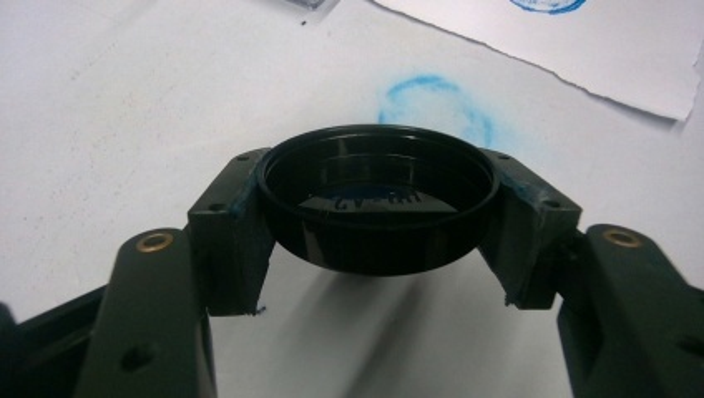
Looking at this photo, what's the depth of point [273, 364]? 11.4 centimeters
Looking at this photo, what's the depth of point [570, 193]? 13.1 centimeters
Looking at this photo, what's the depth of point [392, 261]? 6.6 centimeters
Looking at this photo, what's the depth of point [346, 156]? 9.6 centimeters
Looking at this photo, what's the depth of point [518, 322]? 11.5 centimeters
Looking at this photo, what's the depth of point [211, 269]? 7.3 centimeters
